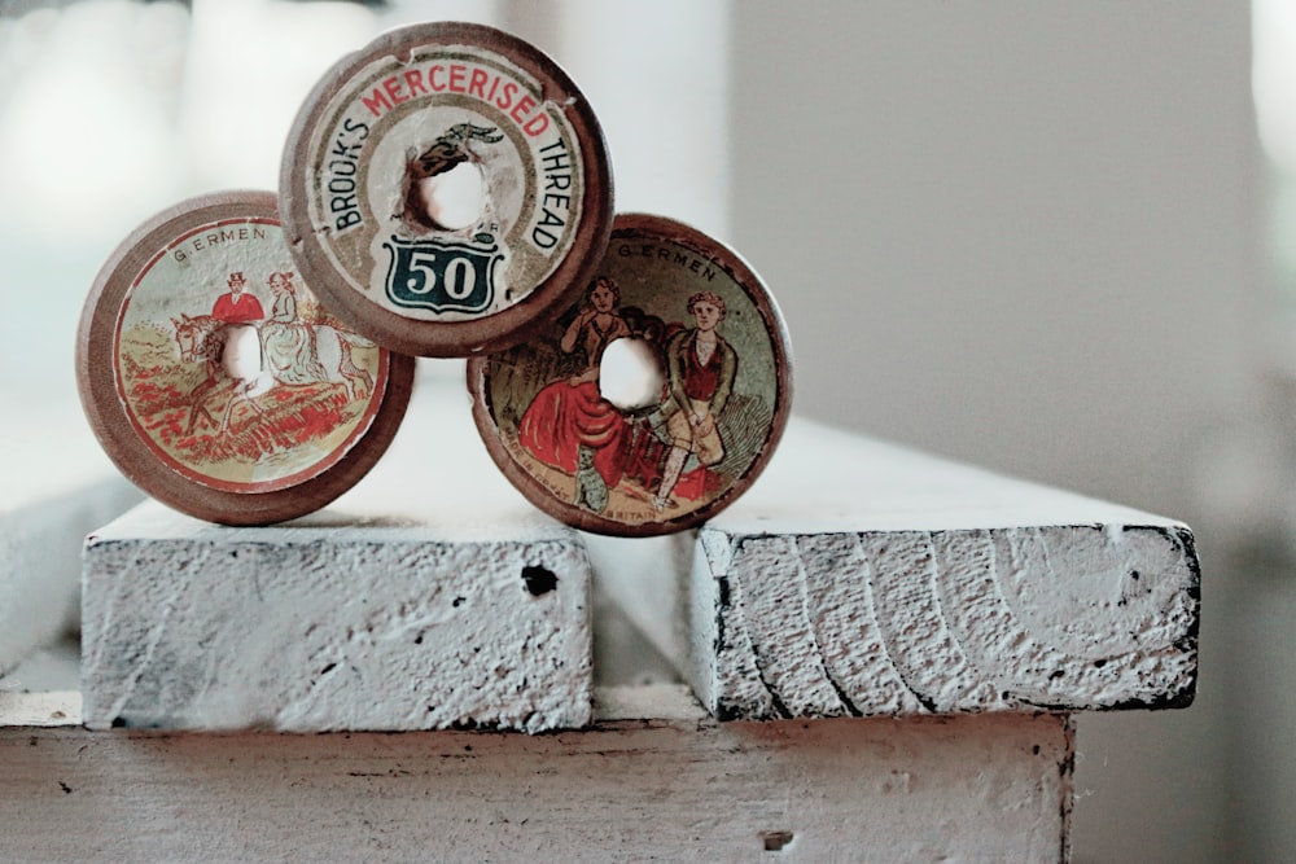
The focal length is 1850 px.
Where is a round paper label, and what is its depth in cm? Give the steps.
Location: (643, 389)
Edges: (532, 500), (754, 275)
Span in the image = sqrt((754 - 532)^2 + (500 - 275)^2) = 316 px
True span: about 3.3 cm
Distance from the camera = focal length * true span / span in the image = 1850 * 3.3 / 316 = 19.3 cm
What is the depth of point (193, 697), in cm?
18.1
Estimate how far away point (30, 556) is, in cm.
24.5
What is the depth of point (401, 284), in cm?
18.3
